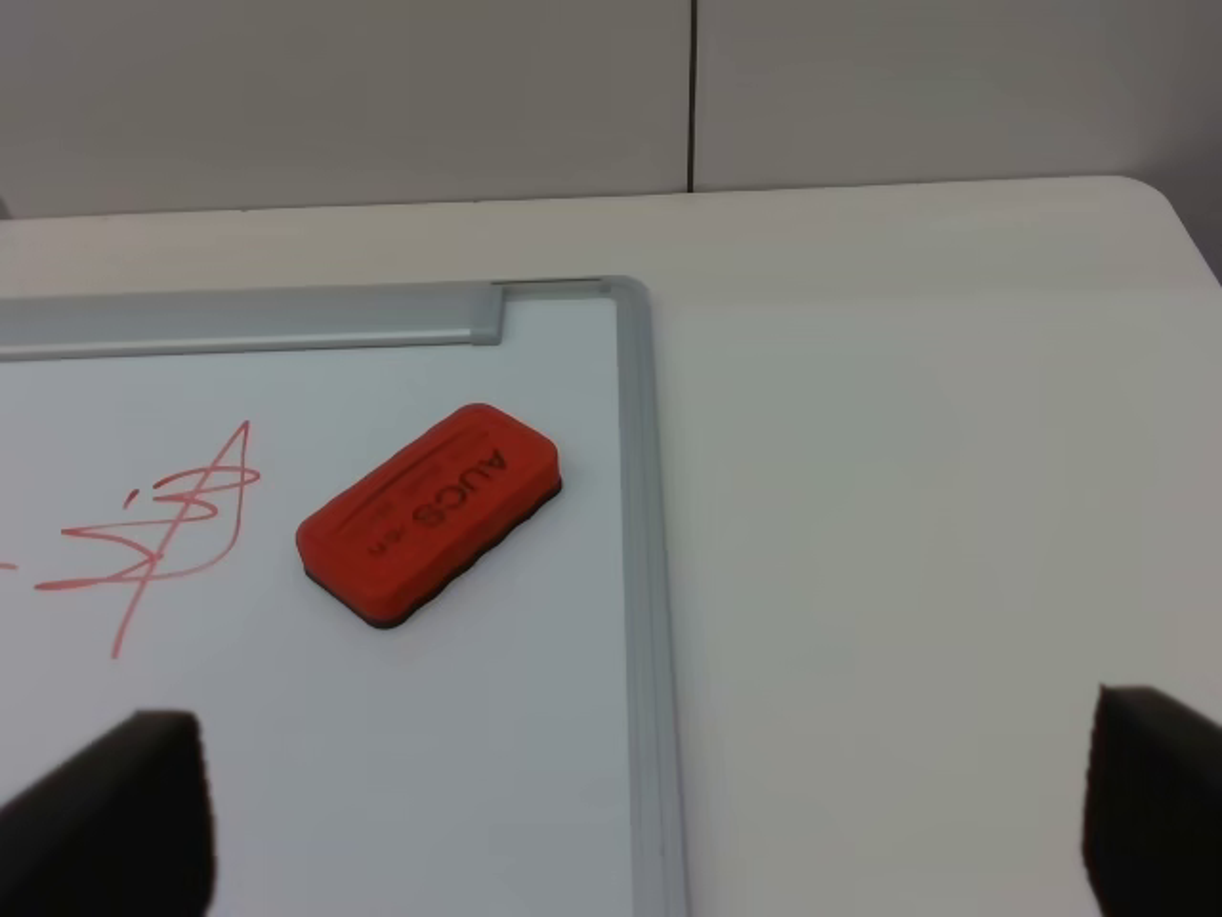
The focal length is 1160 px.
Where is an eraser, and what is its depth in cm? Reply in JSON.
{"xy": [430, 512], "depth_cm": 44.4}
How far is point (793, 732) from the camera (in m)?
0.40
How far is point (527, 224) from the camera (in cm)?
61.0
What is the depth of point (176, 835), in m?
0.11
